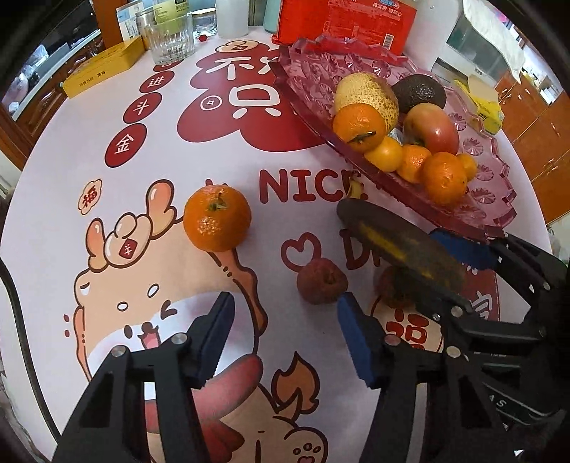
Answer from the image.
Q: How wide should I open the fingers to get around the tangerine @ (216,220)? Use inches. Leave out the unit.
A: 1.7
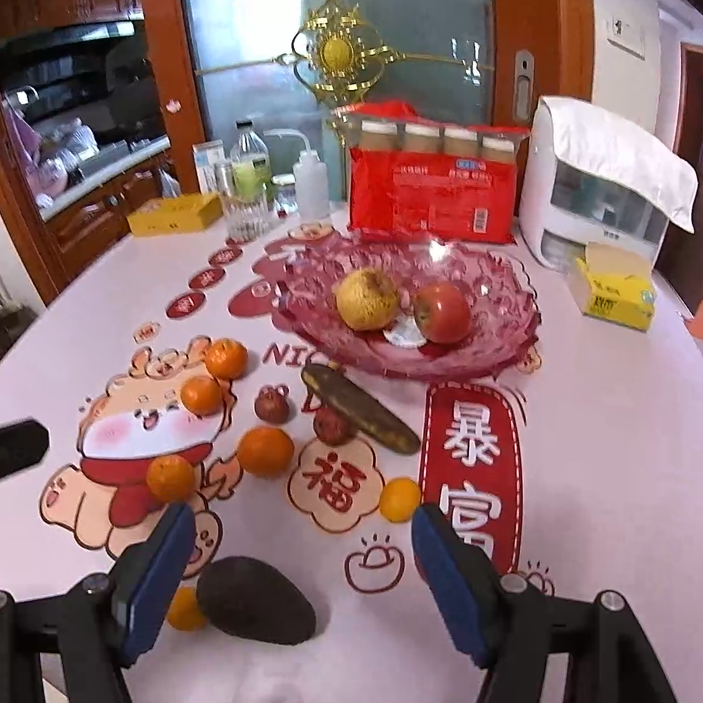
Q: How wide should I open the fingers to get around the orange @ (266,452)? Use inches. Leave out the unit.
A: 1.7
